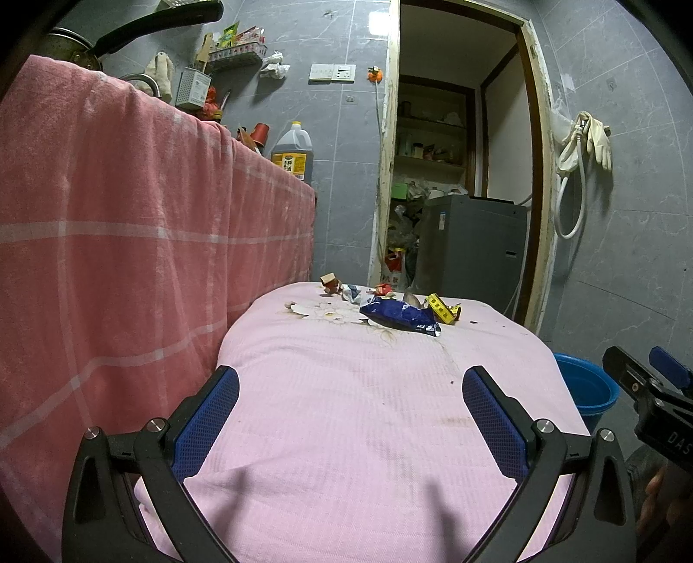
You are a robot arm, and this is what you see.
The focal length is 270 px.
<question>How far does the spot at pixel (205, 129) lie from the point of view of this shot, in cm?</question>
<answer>21.1 cm</answer>
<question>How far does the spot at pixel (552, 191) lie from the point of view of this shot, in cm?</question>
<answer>78.3 cm</answer>
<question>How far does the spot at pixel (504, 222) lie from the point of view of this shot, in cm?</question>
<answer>119.3 cm</answer>
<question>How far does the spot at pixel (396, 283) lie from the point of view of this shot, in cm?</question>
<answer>183.6 cm</answer>
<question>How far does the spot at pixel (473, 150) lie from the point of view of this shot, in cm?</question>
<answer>181.3 cm</answer>
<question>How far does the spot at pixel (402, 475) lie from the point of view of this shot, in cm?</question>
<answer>13.2 cm</answer>
